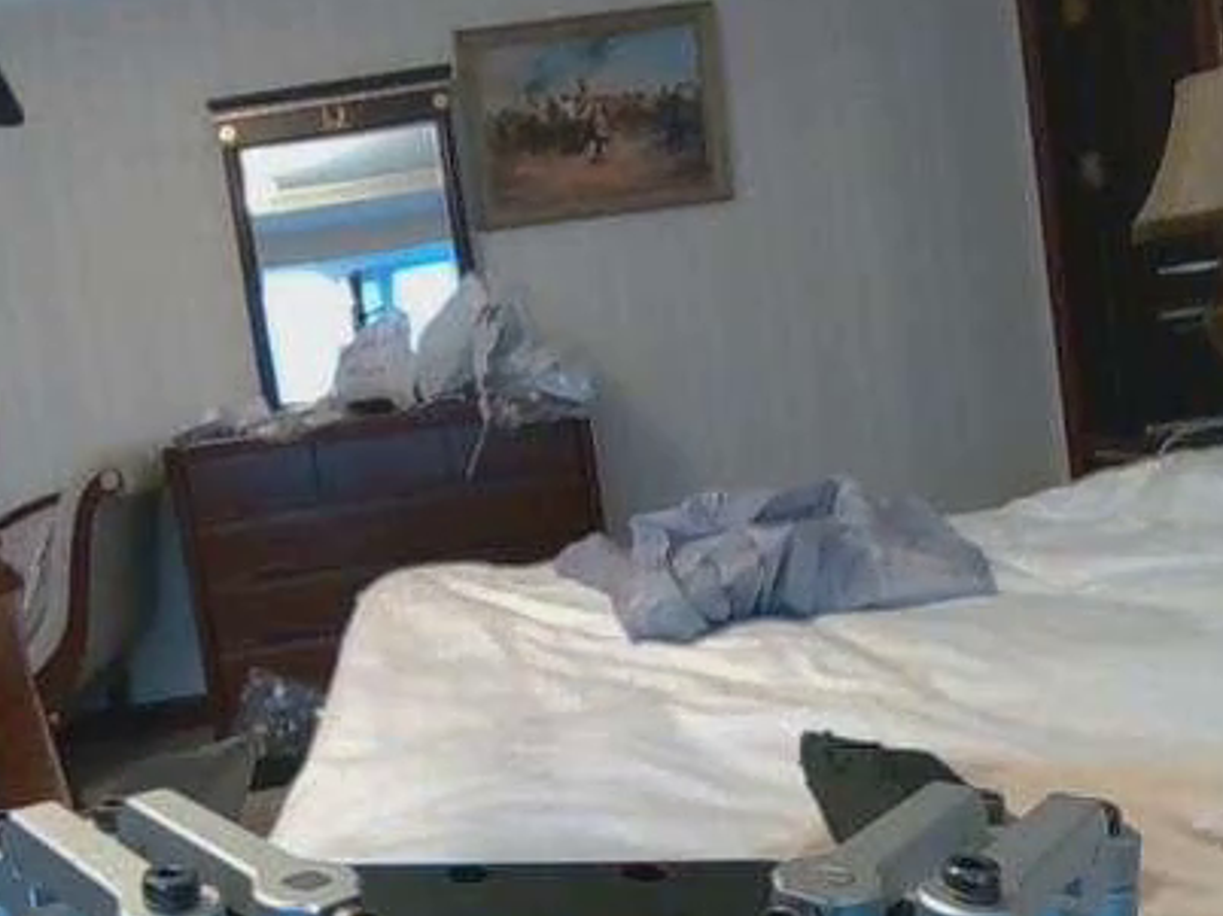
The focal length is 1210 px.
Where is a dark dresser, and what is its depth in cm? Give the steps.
Pixel: (296, 521)
Endpoints: (194, 589), (601, 514)
Size in the image = √((601 − 194)² + (589 − 514)²) = 414 px
Physical size ≈ 113.3 cm
Depth = focal length × physical size / size in the image = 1210 × 113.3 / 414 = 331.1 cm
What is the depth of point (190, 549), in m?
3.278
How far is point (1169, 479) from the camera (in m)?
1.647
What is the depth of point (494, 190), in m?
3.747
